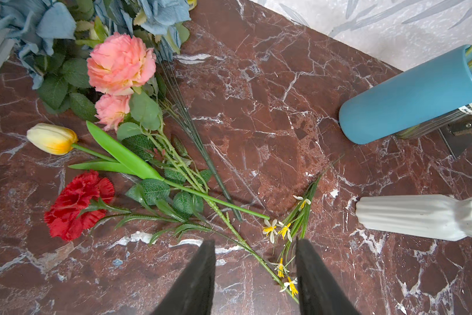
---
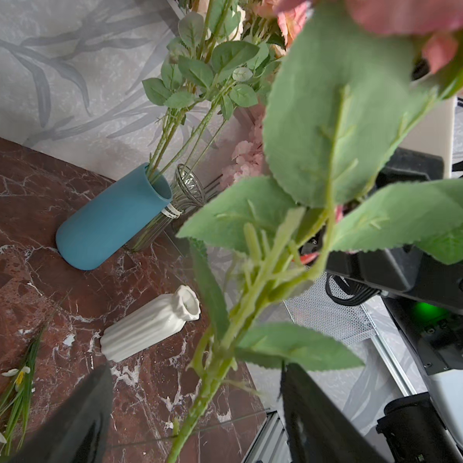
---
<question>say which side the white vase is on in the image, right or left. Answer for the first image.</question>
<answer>right</answer>
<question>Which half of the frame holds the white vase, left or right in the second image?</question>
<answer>left</answer>
